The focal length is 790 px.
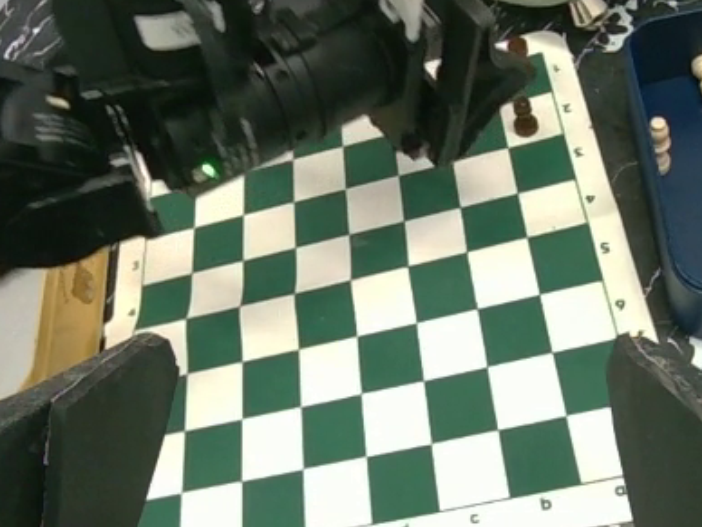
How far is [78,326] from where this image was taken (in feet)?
1.662

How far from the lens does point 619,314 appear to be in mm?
423

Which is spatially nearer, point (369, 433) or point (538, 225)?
point (369, 433)

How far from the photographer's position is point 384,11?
0.340m

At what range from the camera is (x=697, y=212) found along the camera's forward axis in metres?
0.436

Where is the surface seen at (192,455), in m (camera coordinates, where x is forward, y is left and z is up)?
(0.468, 0.091, -0.112)

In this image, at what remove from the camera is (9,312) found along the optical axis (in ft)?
1.876

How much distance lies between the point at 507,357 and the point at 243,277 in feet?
0.606

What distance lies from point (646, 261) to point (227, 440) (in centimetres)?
26.3

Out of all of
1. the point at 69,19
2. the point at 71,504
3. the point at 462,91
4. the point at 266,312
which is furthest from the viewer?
the point at 266,312

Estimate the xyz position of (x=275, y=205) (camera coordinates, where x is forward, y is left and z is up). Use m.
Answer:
(0.542, 0.050, 0.039)

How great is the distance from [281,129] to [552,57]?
26.4 centimetres

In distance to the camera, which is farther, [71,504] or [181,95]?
[181,95]

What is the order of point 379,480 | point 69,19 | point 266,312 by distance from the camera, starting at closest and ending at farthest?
point 69,19 < point 379,480 < point 266,312

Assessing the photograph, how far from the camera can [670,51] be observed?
46.5cm

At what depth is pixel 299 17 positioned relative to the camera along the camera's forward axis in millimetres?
337

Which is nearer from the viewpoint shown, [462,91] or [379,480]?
[462,91]

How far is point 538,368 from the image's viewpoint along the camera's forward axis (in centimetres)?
42.3

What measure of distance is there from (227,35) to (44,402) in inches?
8.84

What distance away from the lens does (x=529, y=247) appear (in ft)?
1.514

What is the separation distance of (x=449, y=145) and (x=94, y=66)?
169 millimetres

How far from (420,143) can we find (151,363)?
0.273 m

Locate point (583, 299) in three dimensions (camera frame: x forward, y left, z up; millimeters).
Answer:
(434, -132, -20)
